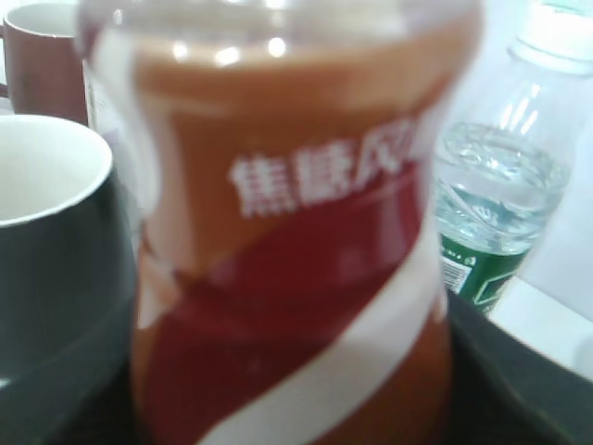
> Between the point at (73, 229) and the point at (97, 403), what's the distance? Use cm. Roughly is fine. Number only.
12
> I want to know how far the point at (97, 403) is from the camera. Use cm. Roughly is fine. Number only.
7
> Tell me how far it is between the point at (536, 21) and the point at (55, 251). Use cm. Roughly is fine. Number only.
21
